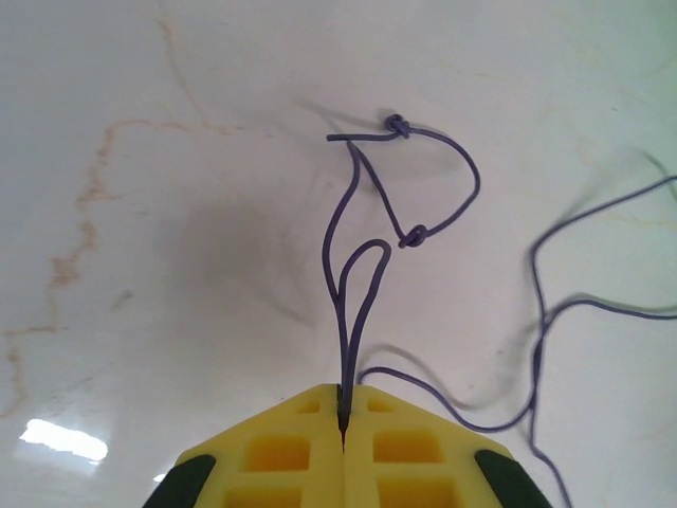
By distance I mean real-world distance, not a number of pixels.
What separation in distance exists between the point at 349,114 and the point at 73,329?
10.1 cm

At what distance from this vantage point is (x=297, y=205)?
5.05 inches

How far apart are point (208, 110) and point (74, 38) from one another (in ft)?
0.12

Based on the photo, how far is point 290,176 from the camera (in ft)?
0.42

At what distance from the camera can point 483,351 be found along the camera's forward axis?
14.9 centimetres

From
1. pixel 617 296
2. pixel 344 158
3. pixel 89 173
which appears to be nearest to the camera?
pixel 89 173

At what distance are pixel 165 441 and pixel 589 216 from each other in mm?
168

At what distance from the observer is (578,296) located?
0.16 meters

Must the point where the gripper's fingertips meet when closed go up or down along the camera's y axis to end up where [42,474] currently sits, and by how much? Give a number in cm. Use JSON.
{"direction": "down", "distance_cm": 2.4}

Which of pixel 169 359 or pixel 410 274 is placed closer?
pixel 169 359

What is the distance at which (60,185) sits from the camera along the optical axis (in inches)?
4.33

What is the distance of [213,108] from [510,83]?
10.4 cm

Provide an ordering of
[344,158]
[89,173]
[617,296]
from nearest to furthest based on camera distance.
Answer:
[89,173]
[344,158]
[617,296]

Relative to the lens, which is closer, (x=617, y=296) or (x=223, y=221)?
(x=223, y=221)

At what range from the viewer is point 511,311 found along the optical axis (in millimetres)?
152

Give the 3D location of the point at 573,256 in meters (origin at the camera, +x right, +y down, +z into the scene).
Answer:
(0.091, 0.001, 0.159)

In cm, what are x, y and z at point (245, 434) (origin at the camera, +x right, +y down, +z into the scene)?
(-1.6, 3.1, 7.0)

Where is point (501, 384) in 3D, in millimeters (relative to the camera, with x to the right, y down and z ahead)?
(60, 48, 151)

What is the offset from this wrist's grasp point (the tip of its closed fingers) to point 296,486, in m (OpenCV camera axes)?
(-0.008, -0.002, -0.035)

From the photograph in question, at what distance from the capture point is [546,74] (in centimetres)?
15.3

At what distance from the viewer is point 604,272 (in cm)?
16.4

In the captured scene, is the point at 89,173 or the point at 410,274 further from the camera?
the point at 410,274

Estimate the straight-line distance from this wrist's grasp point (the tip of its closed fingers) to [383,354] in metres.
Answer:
0.05

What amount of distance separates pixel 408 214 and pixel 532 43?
81 mm

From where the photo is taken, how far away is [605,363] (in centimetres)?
16.6

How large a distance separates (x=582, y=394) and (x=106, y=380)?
0.554 ft

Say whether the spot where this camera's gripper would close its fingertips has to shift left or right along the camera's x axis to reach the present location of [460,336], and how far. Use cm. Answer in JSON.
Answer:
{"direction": "right", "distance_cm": 4.1}
